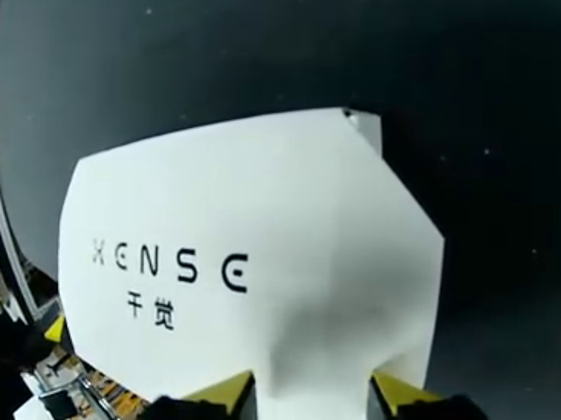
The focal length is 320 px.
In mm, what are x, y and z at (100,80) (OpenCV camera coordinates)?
(-152, -113, 224)

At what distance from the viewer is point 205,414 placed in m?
0.070

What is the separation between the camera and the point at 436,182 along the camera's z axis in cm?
13.0

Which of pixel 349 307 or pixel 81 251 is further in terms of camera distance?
pixel 81 251

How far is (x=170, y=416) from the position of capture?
68mm

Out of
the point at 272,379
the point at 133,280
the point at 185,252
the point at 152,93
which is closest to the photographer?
the point at 272,379

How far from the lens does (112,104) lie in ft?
0.730

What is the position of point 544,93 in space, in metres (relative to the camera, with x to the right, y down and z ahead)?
(0.107, -0.054, 0.094)

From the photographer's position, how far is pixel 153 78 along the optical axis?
0.194 m

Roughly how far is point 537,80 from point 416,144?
65 mm

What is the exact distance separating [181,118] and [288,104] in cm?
7.6

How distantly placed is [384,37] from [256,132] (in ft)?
0.234

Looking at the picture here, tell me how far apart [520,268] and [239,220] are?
0.133 metres

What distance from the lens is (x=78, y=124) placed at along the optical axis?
10.06 inches

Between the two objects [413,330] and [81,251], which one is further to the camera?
[81,251]

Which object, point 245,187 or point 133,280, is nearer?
point 245,187

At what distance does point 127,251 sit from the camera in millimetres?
179

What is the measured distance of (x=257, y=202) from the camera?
0.134 meters

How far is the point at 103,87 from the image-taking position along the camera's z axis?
22.4 centimetres

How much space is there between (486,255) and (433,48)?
0.097 metres

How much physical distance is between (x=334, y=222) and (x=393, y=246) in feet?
0.079

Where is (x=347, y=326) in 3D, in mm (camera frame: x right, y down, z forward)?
(26, 45, 118)

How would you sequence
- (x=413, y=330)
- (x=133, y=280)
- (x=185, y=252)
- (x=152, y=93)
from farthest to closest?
1. (x=152, y=93)
2. (x=133, y=280)
3. (x=185, y=252)
4. (x=413, y=330)
